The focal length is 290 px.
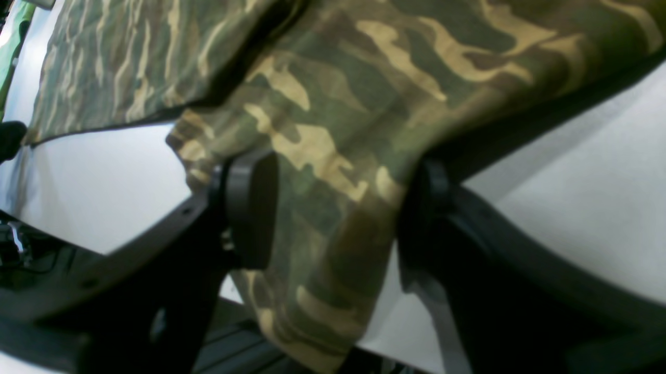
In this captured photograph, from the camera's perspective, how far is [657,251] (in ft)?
0.25

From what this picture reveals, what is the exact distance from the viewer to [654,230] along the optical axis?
3.08 inches

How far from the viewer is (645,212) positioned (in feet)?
0.26

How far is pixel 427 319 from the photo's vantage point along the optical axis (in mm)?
105

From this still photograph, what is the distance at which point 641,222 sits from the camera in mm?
79

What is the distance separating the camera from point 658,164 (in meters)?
0.08

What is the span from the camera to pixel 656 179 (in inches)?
3.11

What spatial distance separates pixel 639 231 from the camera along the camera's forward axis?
0.08 metres
